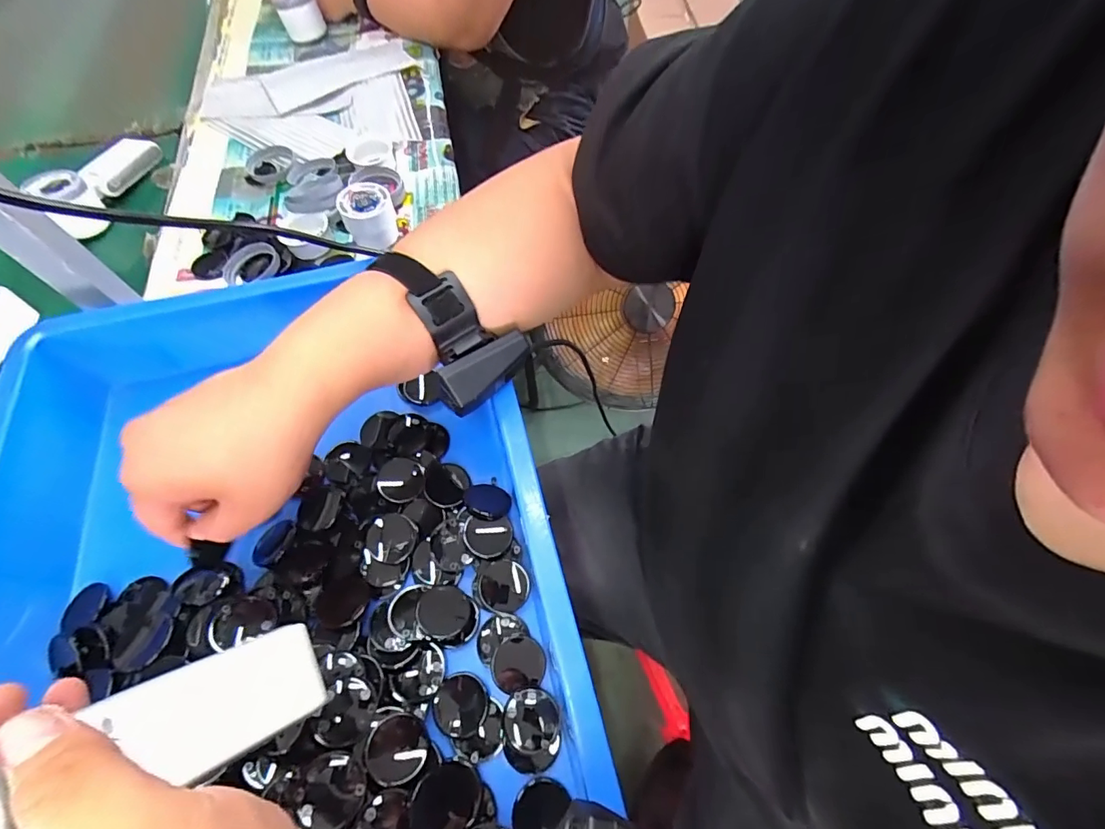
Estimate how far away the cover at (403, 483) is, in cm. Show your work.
Edge pixels: (375, 480), (424, 480)
Actual size ≈ 3.9 cm
Size in pixels = 424 − 375 = 49 px
Focal length ≈ 480 px
Depth = focal length × actual size ÷ size in pixels = 480 × 3.9 ÷ 49 = 38.2 cm
